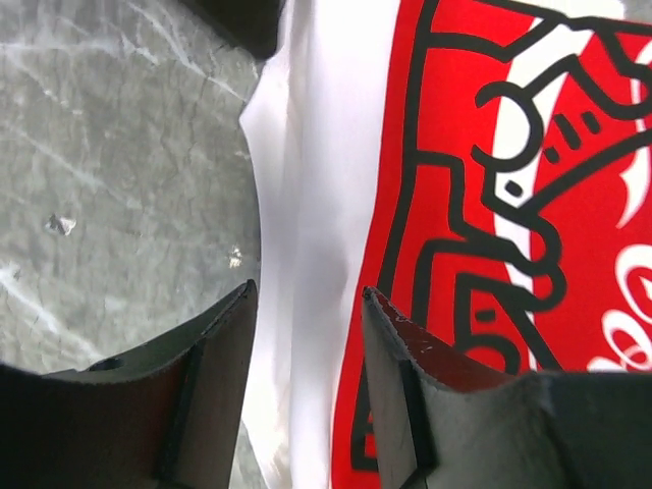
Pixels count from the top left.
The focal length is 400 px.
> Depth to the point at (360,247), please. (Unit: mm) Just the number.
191
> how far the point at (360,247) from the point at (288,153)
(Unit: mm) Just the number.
64
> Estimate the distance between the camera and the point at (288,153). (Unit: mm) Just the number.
211
